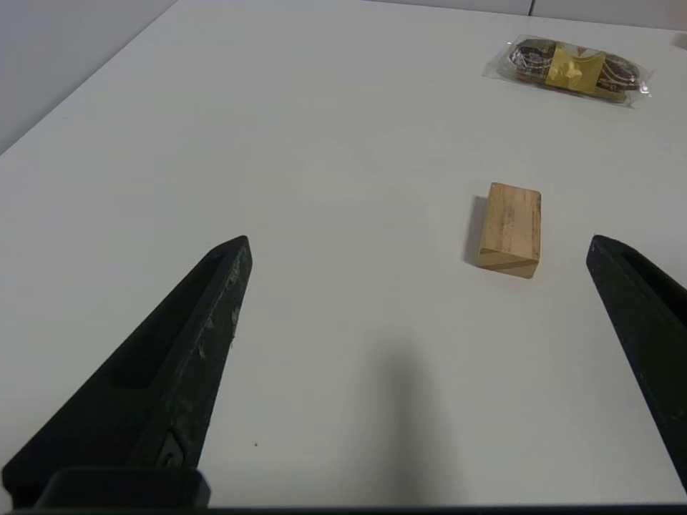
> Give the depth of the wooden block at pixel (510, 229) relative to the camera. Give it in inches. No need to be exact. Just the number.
11
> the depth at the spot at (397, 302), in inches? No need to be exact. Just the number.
11
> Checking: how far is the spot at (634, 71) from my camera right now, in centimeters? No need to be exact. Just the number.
43
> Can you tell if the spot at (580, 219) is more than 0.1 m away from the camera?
yep
